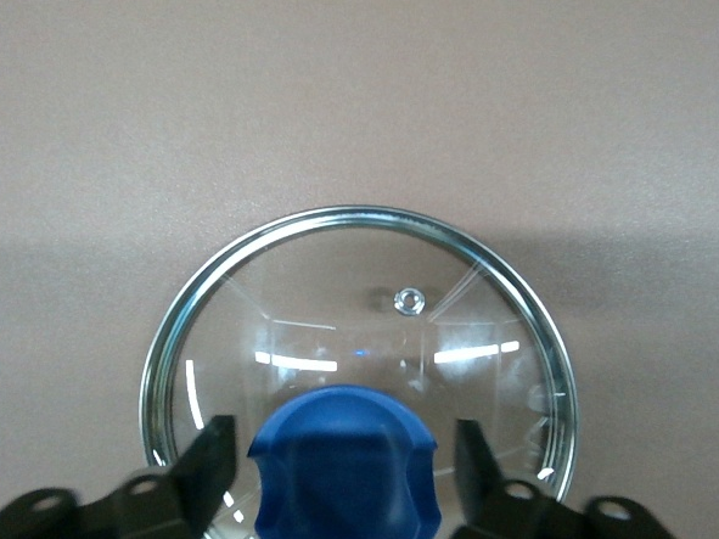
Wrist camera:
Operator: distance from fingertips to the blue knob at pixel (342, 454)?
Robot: approximately 33 mm
